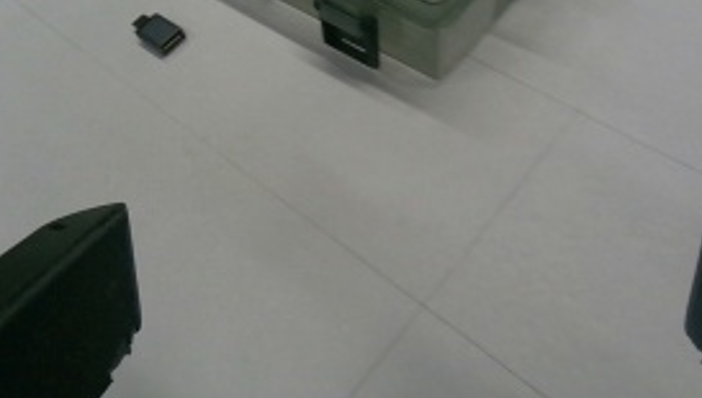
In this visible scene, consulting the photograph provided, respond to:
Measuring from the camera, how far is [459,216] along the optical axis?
0.192 metres

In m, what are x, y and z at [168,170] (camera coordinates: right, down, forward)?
(-0.072, -0.011, 0.222)

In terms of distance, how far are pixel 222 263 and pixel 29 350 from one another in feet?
0.445

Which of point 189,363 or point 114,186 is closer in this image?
point 189,363

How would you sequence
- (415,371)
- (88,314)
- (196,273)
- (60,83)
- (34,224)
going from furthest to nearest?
(60,83)
(34,224)
(196,273)
(415,371)
(88,314)

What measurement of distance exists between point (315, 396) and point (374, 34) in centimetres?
12.8

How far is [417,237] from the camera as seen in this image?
0.191 m

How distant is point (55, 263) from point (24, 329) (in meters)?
0.010

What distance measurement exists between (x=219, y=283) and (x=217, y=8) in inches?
5.34

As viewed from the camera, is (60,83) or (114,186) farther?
(60,83)

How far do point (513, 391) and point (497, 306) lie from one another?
0.026 m

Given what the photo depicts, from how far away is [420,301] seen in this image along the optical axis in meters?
0.181

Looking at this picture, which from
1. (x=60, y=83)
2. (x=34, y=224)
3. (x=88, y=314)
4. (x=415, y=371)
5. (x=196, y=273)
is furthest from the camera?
(x=60, y=83)

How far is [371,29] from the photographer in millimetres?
204

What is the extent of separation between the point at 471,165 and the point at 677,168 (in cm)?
6.9

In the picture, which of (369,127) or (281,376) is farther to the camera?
(369,127)

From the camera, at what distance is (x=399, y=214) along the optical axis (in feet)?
0.644

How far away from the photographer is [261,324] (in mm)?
187

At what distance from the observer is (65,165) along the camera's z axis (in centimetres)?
23.2

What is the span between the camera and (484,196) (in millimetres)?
194

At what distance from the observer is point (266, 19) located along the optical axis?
251mm

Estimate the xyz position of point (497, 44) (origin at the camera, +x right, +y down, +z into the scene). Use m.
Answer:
(0.059, -0.062, 0.222)

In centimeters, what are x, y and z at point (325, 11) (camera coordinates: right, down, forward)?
(-1.0, -7.1, 21.0)
